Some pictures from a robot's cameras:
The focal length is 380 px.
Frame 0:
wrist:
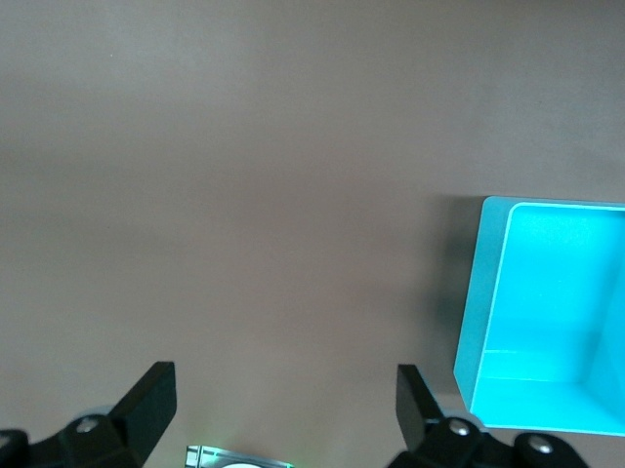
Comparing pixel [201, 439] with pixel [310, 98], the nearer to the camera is pixel [310, 98].
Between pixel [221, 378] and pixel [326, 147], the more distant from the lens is pixel [221, 378].
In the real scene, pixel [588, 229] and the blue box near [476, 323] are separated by 216mm, point to point.
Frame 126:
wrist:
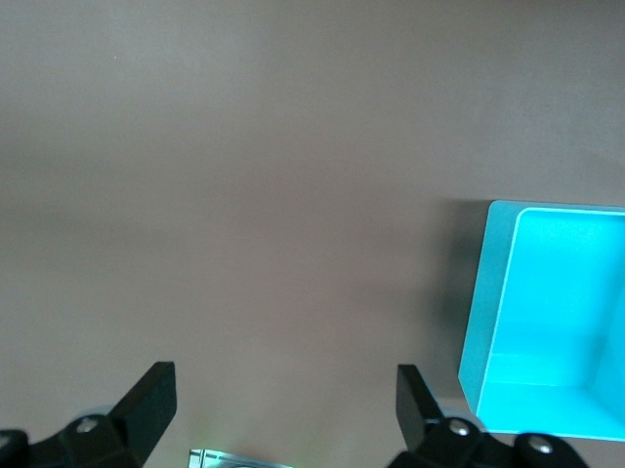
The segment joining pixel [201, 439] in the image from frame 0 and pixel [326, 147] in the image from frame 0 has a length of 558mm.
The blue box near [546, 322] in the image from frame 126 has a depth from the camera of 584mm.
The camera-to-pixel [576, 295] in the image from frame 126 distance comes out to 569mm.
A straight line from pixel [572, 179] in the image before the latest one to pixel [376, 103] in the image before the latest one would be 299mm long.
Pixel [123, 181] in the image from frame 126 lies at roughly 543mm from the camera.
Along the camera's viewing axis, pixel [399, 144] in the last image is 517mm out.
